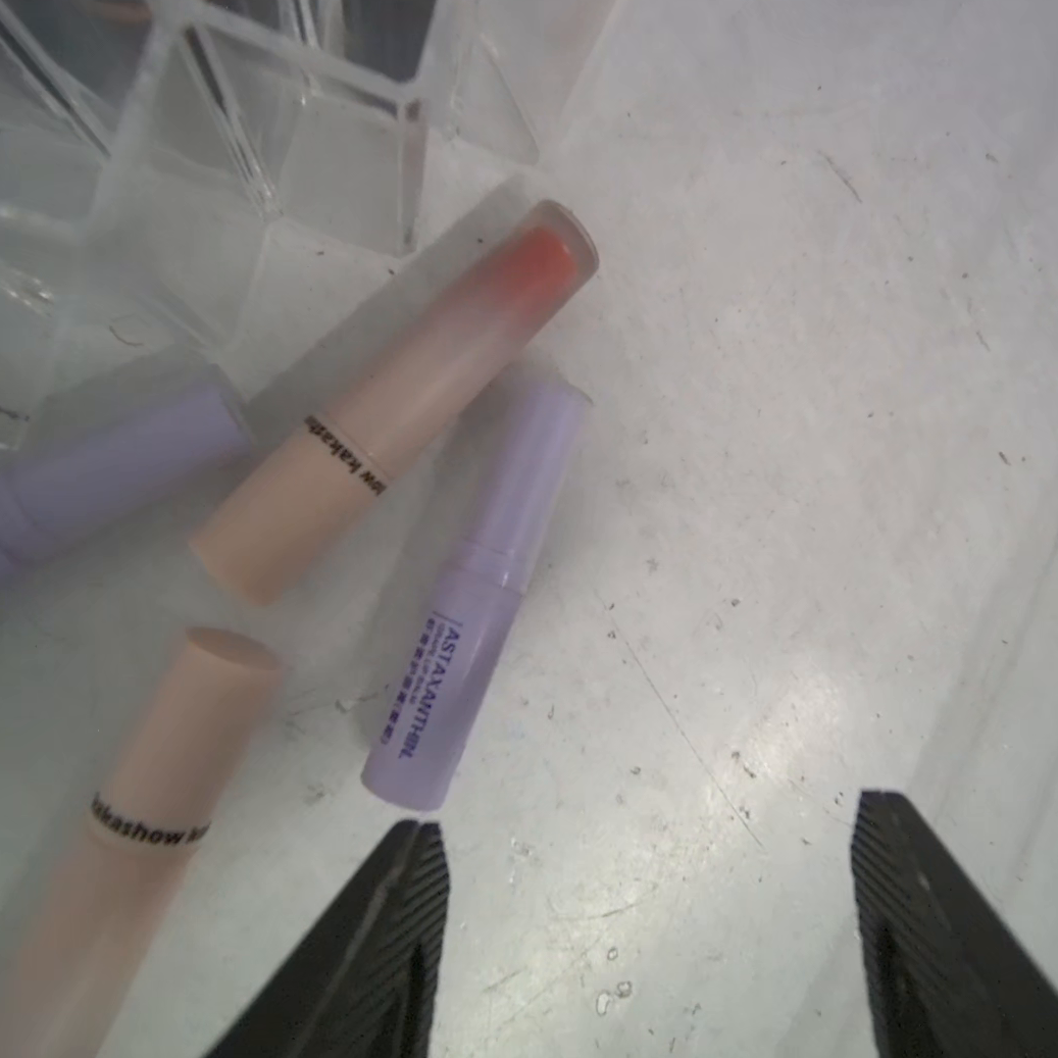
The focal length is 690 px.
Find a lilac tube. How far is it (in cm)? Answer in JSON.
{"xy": [485, 580], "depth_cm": 13.0}
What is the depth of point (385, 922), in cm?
7.3
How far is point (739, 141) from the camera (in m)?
0.165
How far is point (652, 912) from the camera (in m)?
0.153
